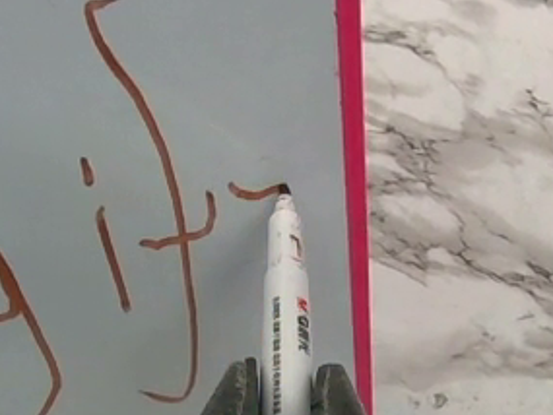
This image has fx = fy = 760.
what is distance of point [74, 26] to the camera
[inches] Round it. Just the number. 6
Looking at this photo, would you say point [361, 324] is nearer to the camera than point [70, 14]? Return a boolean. False
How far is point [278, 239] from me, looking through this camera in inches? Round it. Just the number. 7
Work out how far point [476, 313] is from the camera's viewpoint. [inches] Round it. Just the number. 15
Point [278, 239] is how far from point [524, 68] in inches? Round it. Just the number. 13
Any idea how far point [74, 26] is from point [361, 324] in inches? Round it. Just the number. 5
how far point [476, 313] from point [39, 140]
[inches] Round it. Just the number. 10
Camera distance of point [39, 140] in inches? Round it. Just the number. 6
